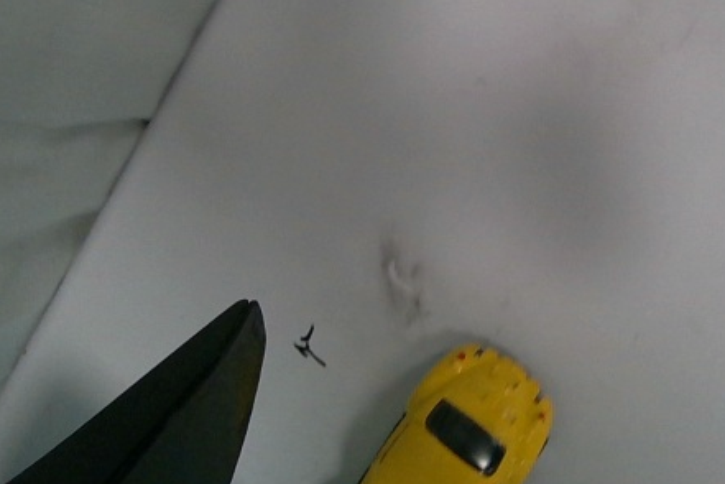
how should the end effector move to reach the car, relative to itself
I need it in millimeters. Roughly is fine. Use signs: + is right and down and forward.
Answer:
-5, 105, 57
